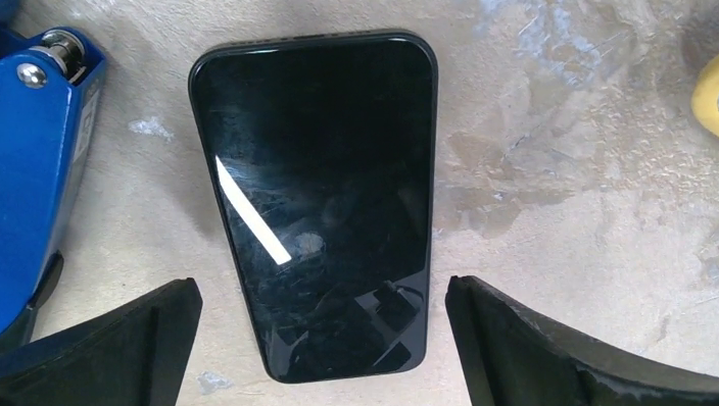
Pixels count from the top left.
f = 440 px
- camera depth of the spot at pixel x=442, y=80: 13.4cm
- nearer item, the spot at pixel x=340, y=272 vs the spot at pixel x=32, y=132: the spot at pixel x=32, y=132
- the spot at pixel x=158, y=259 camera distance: 16.4cm
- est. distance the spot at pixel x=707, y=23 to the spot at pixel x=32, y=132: 18.9cm
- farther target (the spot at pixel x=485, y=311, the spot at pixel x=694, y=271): the spot at pixel x=694, y=271
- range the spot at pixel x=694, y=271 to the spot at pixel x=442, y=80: 14.9cm
